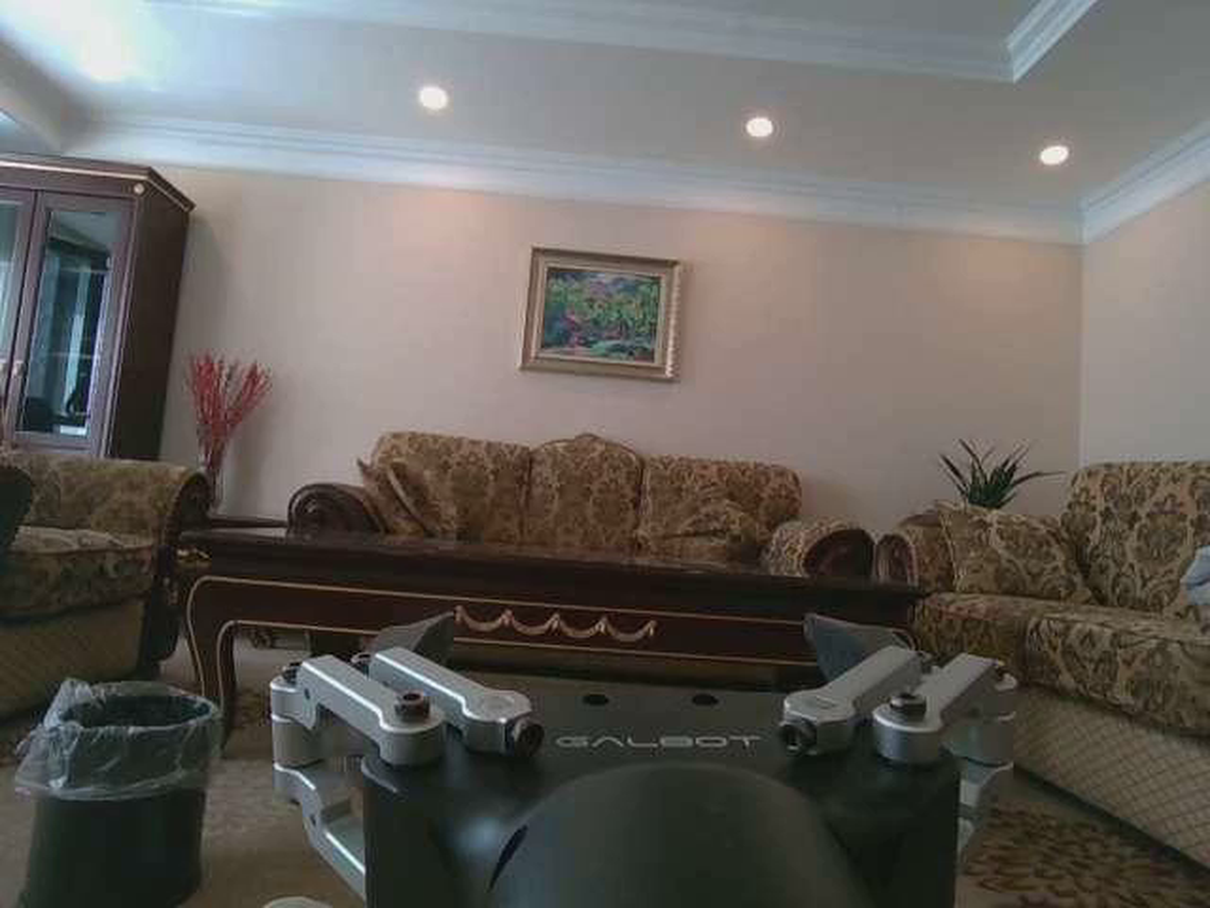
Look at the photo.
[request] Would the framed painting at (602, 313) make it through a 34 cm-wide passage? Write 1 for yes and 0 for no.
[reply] 0
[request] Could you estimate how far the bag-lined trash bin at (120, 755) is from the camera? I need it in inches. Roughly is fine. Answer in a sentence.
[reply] The bag-lined trash bin at (120, 755) is at a depth of 39 in.
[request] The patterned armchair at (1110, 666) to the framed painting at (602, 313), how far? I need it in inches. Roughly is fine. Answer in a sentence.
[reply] Measured in 3D, the distance from the patterned armchair at (1110, 666) to the framed painting at (602, 313) is 107 in.
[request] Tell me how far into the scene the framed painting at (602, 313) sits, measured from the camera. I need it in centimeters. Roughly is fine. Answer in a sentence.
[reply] The framed painting at (602, 313) is at a depth of 376 cm.
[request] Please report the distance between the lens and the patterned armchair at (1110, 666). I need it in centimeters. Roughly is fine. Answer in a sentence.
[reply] The distance between the lens and the patterned armchair at (1110, 666) is 154 cm.
